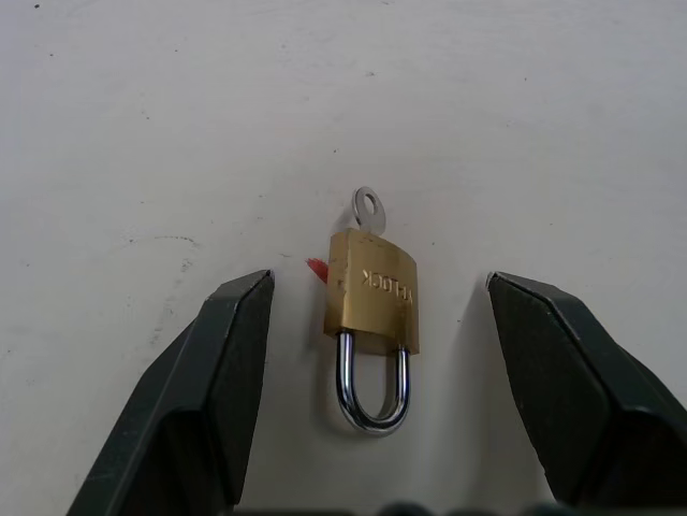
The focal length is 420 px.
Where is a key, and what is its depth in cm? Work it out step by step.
Location: (369, 208)
Opposite edges: (360, 188), (377, 235)
Size in pixels = √((377 − 360)² + (235 − 188)²) = 50 px
Actual size ≈ 1.4 cm
Depth = focal length × actual size / size in pixels = 420 × 1.4 / 50 = 11.8 cm
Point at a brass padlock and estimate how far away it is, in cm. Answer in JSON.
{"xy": [371, 292], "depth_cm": 9.5}
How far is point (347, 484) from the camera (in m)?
0.082
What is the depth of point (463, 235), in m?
0.111
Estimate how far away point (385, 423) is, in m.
0.084
